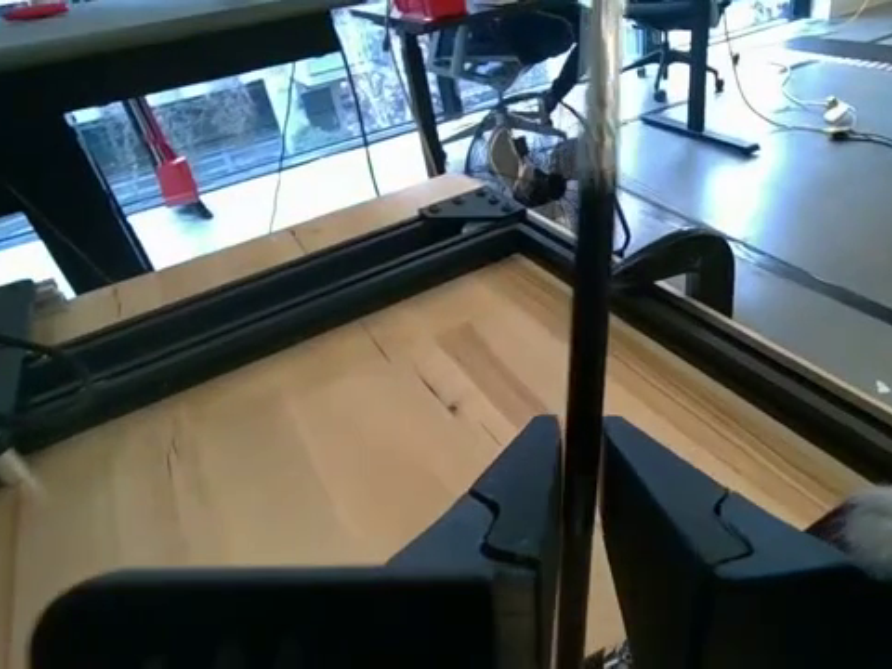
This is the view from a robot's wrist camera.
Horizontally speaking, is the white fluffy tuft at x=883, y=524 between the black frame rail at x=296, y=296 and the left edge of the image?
no
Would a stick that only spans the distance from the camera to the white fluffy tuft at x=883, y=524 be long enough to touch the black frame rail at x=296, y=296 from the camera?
no
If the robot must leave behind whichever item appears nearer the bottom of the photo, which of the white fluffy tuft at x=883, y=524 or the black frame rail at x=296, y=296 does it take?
the black frame rail
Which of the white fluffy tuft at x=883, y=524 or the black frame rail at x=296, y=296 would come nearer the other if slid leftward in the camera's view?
the white fluffy tuft
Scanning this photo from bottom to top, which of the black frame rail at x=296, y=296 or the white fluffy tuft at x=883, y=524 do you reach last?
the black frame rail
